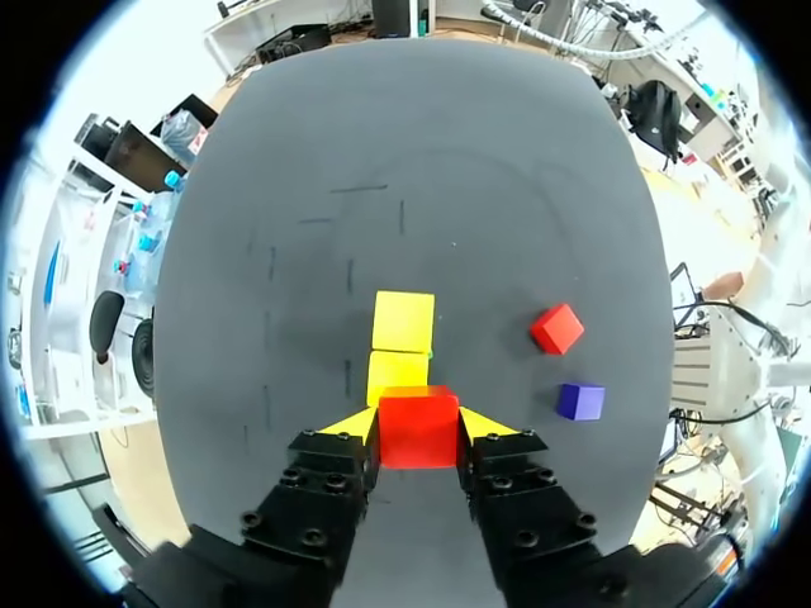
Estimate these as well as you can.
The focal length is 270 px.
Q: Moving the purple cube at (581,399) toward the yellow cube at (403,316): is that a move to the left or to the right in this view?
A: left
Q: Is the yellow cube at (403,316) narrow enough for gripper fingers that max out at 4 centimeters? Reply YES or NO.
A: YES
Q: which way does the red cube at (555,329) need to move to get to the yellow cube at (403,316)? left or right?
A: left
